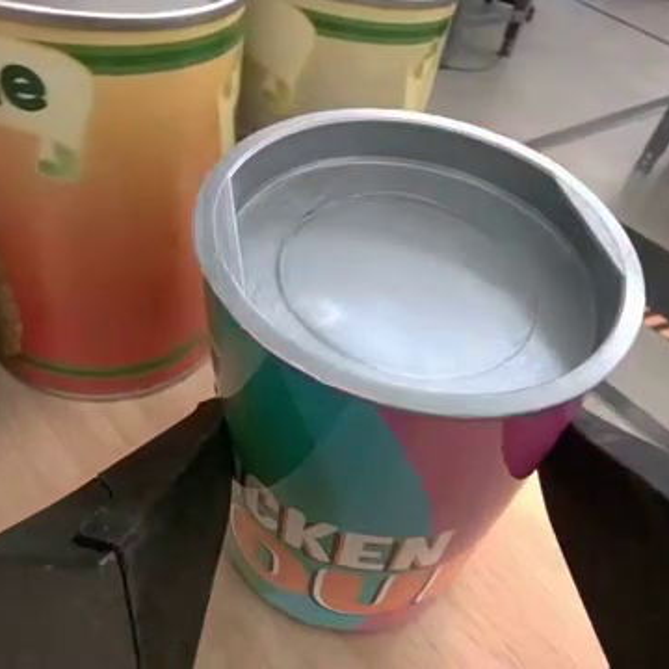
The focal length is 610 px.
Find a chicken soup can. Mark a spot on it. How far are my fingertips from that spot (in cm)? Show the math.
Where the fingertips would meet: pixel (402, 433), depth ~ 10.9 cm
Chicken soup can: pixel (419, 262), depth ~ 10.2 cm
Ahead = object depth - fingertip depth = 10.2 - 10.9 = -0.7 cm
Right of the fingertips ~ 0.2 cm
Down from the fingertips ~ -3.0 cm
Distance = sqrt(ahead**2 + right**2 + down**2) = sqrt((-0.7)**2 + 0.2**2 + (-3.0)**2) = 3.1 cm
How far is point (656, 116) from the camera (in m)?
3.170
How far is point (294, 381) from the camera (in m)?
0.074
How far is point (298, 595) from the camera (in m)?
0.116
